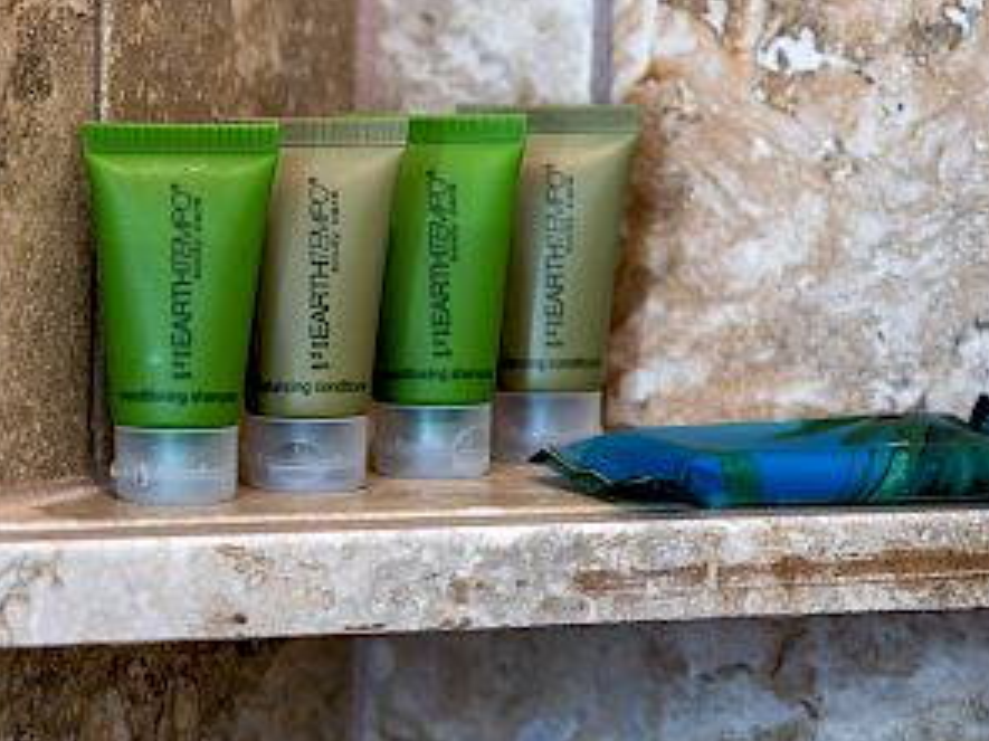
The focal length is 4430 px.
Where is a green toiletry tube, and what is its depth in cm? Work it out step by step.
Location: (179, 296)
Endpoints: (172, 501), (182, 125)
Span in pixels = √((182 − 172)² + (501 − 125)²) = 376 px
Actual span ≈ 7.6 cm
Distance = focal length × actual span / span in pixels = 4430 × 7.6 / 376 = 89.5 cm
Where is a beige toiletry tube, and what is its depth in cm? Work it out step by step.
Location: (320, 303)
Endpoints: (296, 491), (343, 119)
Span in pixels = √((343 − 296)² + (491 − 119)²) = 375 px
Actual span ≈ 7.8 cm
Distance = focal length × actual span / span in pixels = 4430 × 7.8 / 375 = 92.1 cm
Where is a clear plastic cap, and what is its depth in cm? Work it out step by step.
Location: (306, 454)
Endpoints: (246, 454), (363, 454)
Span in pixels = 363 − 246 = 117 px
Actual span ≈ 2.4 cm
Distance = focal length × actual span / span in pixels = 4430 × 2.4 / 117 = 90.9 cm
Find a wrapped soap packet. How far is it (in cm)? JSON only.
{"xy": [839, 464], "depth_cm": 92.3}
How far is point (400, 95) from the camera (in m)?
1.011
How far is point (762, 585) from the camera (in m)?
0.911
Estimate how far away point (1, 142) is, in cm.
88.5
